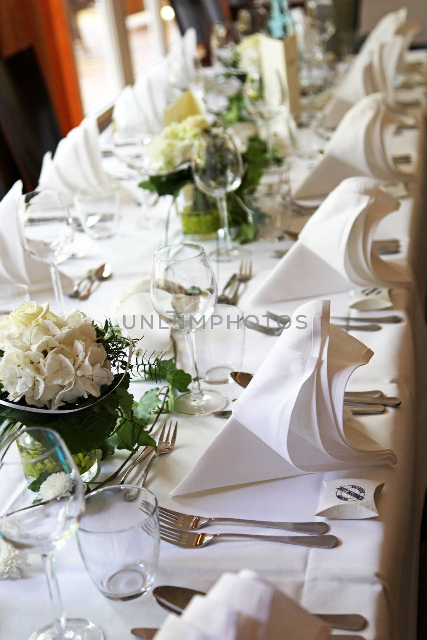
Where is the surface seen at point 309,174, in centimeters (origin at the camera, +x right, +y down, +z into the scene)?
(28, -43, 197)

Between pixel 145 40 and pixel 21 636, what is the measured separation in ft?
33.4

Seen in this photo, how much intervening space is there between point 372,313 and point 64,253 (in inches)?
25.6

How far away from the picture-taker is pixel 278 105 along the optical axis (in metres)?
2.40

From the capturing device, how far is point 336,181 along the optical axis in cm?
197

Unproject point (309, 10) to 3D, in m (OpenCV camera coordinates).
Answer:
(0.53, -1.70, 3.67)

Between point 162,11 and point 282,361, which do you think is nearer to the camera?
point 282,361

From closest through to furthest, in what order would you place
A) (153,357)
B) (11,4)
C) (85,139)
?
1. (153,357)
2. (85,139)
3. (11,4)

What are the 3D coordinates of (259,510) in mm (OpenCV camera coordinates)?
(61, 251, 878)

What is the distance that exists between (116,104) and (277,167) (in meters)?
0.67

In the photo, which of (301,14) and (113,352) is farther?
(301,14)

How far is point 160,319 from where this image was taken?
1229mm

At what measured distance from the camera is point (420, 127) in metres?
2.69

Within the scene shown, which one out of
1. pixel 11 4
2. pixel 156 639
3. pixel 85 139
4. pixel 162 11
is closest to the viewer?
pixel 156 639

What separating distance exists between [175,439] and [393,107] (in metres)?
2.19

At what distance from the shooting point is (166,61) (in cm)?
303

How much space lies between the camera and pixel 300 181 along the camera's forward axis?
2154 millimetres

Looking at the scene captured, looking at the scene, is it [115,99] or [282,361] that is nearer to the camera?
[282,361]

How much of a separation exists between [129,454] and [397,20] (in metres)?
3.06

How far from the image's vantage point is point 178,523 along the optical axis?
858 millimetres

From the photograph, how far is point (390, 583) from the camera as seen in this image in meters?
0.78

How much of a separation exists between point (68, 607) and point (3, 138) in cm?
225

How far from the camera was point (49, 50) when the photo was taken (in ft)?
14.3
